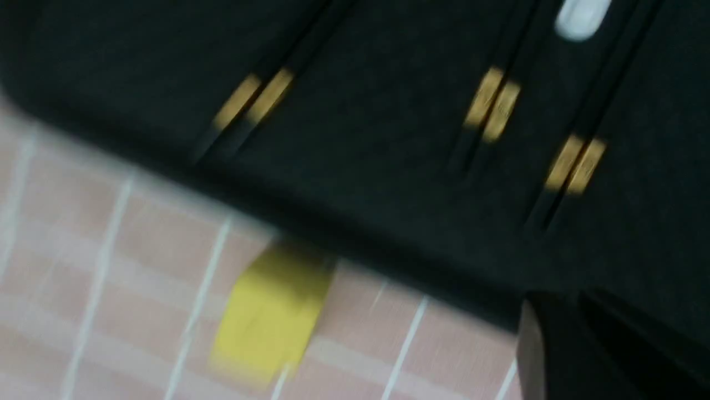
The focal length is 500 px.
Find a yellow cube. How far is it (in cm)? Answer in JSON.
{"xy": [272, 311], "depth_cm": 19.6}
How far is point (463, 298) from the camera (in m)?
0.22
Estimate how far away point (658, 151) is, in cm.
20.4
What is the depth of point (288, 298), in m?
0.20
